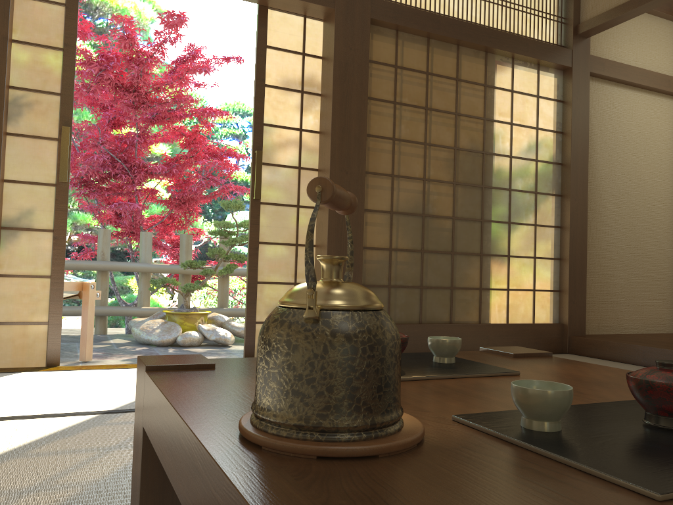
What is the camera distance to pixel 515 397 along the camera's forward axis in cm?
72

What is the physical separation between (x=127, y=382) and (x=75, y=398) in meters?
0.38

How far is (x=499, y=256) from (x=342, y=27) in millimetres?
1961

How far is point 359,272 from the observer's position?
12.2 ft

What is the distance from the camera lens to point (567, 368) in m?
1.28

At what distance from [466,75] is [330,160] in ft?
4.41

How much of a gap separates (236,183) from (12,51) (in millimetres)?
6789

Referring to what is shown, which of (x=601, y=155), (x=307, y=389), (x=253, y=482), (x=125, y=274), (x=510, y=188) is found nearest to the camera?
(x=253, y=482)

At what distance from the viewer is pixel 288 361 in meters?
0.62

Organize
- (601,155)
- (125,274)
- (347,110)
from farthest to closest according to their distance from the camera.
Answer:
(125,274)
(601,155)
(347,110)

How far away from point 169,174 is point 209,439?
6.04 m

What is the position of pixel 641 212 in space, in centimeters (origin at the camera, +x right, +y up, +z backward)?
(259, 34, -496)

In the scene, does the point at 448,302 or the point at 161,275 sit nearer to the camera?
the point at 448,302

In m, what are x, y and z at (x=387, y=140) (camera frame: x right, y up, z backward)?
(0.34, 0.76, -3.94)

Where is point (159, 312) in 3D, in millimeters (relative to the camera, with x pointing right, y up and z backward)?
(-1694, -569, -5576)

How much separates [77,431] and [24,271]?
1563 millimetres

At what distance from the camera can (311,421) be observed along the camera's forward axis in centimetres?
61

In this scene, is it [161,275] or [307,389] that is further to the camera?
[161,275]

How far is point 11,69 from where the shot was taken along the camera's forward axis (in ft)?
10.2

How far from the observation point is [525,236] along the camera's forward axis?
4435 mm

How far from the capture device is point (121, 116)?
21.1ft

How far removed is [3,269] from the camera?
3.07m

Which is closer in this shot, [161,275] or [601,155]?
[601,155]
